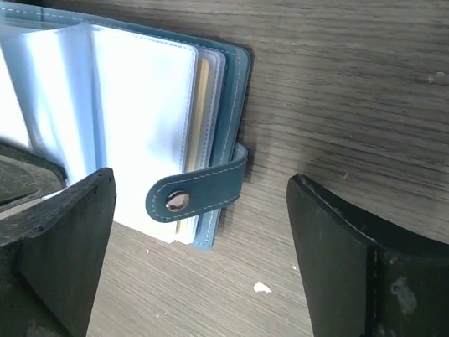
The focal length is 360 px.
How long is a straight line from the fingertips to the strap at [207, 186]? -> 0.8cm
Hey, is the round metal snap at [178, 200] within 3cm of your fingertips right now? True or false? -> True
